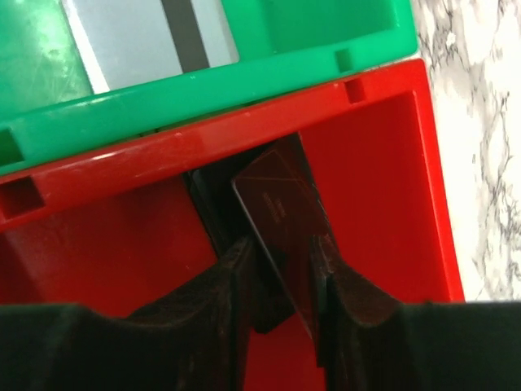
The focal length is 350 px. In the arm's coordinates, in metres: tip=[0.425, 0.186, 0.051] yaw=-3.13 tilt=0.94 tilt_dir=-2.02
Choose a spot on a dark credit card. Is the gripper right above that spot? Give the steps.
Dark credit card: at (277, 195)
Spot straight below the gripper: (249, 230)
Offset right in the picture ≈ 0.009 m
Offset up in the picture ≈ 0.018 m
Picture right, in the arm's axes = (cos(yaw), sin(yaw)) = (cos(-3.13), sin(-3.13)) = (-1.000, -0.012)
Picture up, in the arm's axes = (-sin(yaw), cos(yaw)) = (0.012, -1.000)
Move = offset right × picture right + offset up × picture up = 0.009 × (-1.000, -0.012) + 0.018 × (0.012, -1.000) = (-0.009, -0.018) m
Goal = tip + move = (0.425, 0.186) + (-0.009, -0.018) = (0.416, 0.168) m
Length of the move = √((-0.009)² + (-0.018)²) = 0.02012 m
Lined up (within 0.02 m)? 0.02012 ≥ 0.02, so no
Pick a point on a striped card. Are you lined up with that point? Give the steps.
Striped card: at (155, 28)
Spot straight below the gripper: (249, 230)
Offset right in the picture ≈ -0.043 m
Offset up in the picture ≈ 0.089 m
Picture right, in the arm's axes = (cos(yaw), sin(yaw)) = (cos(-3.13), sin(-3.13)) = (-1.000, -0.012)
Picture up, in the arm's axes = (-sin(yaw), cos(yaw)) = (0.012, -1.000)
Move = offset right × picture right + offset up × picture up = -0.043 × (-1.000, -0.012) + 0.089 × (0.012, -1.000) = (0.044, -0.088) m
Goal = tip + move = (0.425, 0.186) + (0.044, -0.088) = (0.469, 0.098) m
Length of the move = √(0.044² + (-0.088)²) = 0.098 m
Lined up (within 0.02 m)? 0.098 ≥ 0.02, so no
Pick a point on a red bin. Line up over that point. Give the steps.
Red bin: at (374, 163)
Spot straight below the gripper: (249, 230)
Offset right in the picture ≈ 0.031 m
Offset up in the picture ≈ 0.033 m
Picture right, in the arm's axes = (cos(yaw), sin(yaw)) = (cos(-3.13), sin(-3.13)) = (-1.000, -0.012)
Picture up, in the arm's axes = (-sin(yaw), cos(yaw)) = (0.012, -1.000)
Move = offset right × picture right + offset up × picture up = 0.031 × (-1.000, -0.012) + 0.033 × (0.012, -1.000) = (-0.031, -0.033) m
Goal = tip + move = (0.425, 0.186) + (-0.031, -0.033) = (0.394, 0.153) m
Length of the move = √((-0.031)² + (-0.033)²) = 0.045 m
Lined up before moving (within 0.02 m)? 0.045 ≥ 0.02, so no
